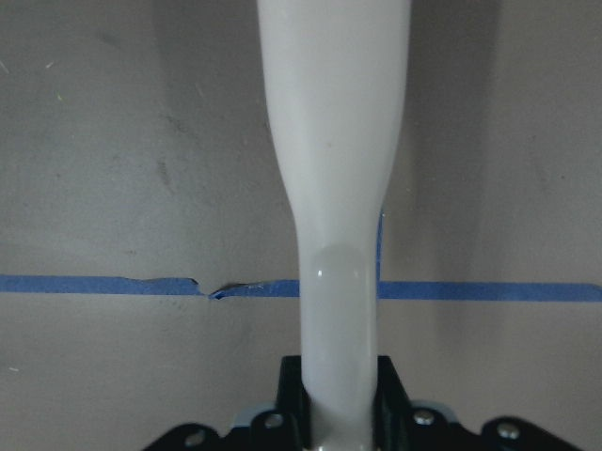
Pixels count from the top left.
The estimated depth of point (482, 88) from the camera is 0.172 m.
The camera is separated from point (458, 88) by 0.173 m.
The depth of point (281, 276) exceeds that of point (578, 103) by 0.040 m.
